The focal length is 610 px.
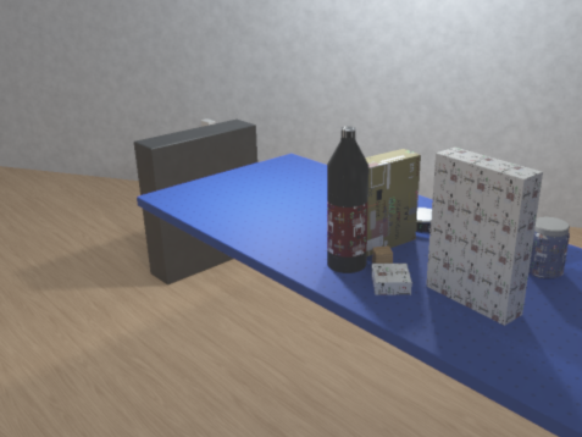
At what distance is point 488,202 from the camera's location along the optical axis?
107.9cm

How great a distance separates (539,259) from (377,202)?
36.5cm

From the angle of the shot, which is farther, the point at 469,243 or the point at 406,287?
the point at 406,287

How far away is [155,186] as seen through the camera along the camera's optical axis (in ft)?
9.477

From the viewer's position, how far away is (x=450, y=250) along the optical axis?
1184 millimetres

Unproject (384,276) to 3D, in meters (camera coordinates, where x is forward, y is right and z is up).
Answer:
(1.249, 0.193, -0.119)

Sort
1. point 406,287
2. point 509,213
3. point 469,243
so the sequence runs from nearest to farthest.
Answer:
point 509,213
point 469,243
point 406,287

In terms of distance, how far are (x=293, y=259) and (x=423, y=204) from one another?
475mm

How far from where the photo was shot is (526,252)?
108.9 cm

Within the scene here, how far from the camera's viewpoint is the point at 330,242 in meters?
1.322

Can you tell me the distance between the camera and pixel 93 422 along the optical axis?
2218 mm

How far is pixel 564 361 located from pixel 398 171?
53.9 centimetres

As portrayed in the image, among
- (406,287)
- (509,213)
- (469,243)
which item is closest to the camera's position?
(509,213)

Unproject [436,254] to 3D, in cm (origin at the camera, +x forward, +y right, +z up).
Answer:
(121.8, 29.2, -7.3)

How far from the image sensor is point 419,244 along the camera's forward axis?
56.90 inches

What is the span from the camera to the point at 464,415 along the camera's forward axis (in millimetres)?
2169

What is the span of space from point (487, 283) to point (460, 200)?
0.537 feet

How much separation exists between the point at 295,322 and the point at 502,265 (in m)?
1.744

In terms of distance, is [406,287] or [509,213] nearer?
[509,213]

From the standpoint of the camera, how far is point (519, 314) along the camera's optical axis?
114.6cm

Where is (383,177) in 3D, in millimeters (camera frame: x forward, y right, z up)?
(1343, 205, 90)

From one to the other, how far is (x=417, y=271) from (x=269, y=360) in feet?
4.336
